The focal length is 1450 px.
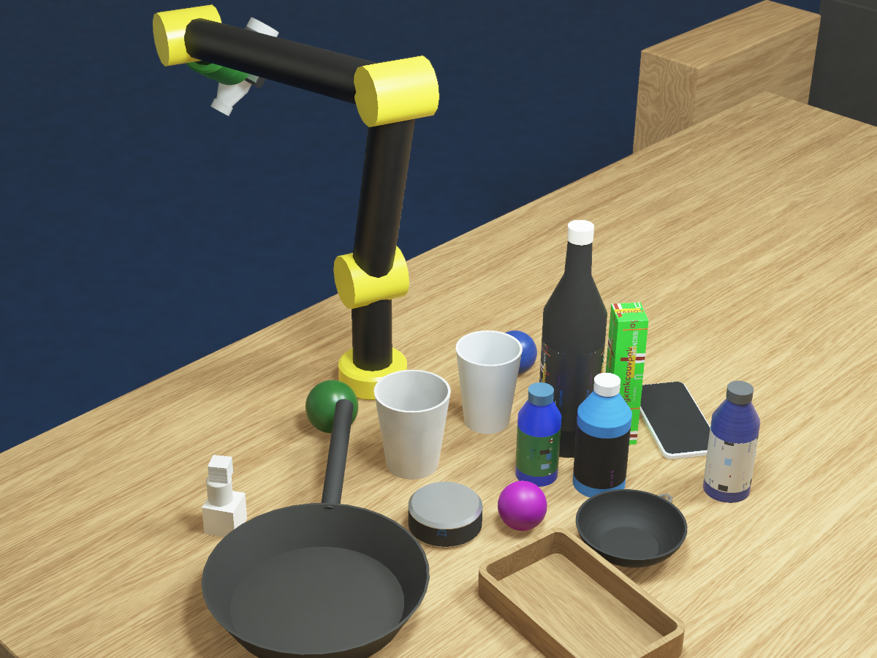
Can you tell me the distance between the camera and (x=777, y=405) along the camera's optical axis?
1884mm

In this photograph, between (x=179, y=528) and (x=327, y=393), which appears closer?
(x=179, y=528)

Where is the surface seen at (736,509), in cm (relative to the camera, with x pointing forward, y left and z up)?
(169.7, -34.9, -21.2)

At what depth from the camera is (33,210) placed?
14.129ft

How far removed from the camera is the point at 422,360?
1970 mm

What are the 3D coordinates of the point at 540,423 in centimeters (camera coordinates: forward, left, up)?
(168.7, -11.9, -11.0)

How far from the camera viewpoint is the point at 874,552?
163.4cm

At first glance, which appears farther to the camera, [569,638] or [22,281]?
[22,281]

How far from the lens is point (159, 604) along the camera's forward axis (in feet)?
5.09

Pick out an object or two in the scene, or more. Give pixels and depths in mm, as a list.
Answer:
- bottle [538, 437]: 1694 mm
- phone [674, 420]: 1838 mm

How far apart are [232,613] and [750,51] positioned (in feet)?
6.83

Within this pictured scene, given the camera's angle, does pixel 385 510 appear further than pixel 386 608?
Yes

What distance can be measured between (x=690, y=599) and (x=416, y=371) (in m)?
0.43

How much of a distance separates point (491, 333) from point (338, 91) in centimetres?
36.9

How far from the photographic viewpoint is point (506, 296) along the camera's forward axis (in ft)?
6.95

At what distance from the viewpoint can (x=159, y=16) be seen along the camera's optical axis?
6.067ft

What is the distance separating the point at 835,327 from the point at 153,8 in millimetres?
4371

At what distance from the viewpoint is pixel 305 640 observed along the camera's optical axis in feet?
4.92
